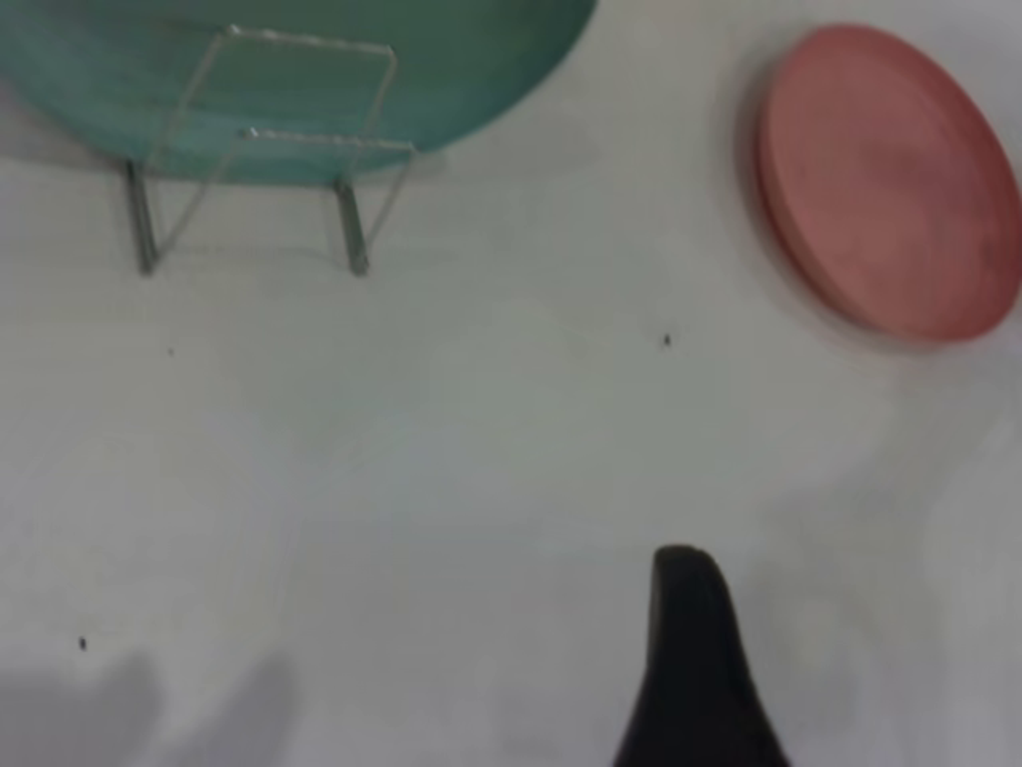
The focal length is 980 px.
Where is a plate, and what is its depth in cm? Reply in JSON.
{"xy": [890, 176], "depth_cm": 41.8}
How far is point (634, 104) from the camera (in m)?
0.367
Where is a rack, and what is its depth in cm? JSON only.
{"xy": [353, 232], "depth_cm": 30.6}
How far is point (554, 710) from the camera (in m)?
0.292
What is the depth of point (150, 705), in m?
0.249
